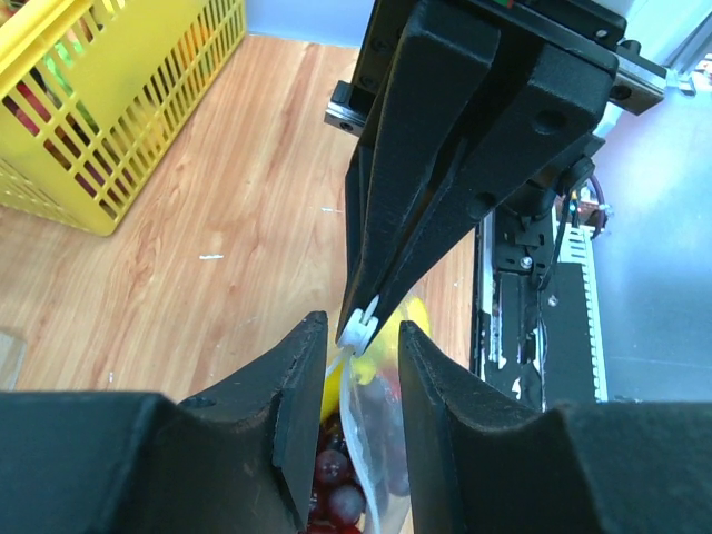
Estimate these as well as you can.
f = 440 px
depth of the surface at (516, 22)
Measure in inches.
4
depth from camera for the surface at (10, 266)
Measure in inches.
18
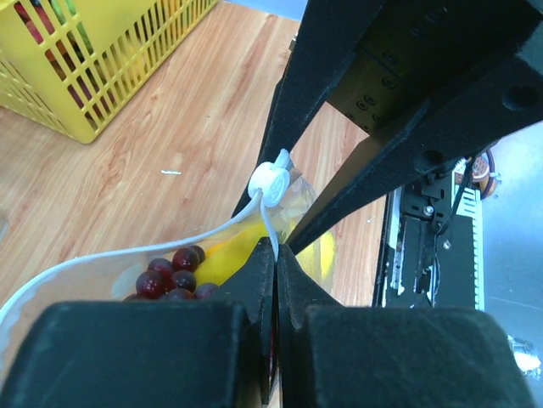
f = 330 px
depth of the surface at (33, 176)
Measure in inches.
17
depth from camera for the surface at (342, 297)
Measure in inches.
16
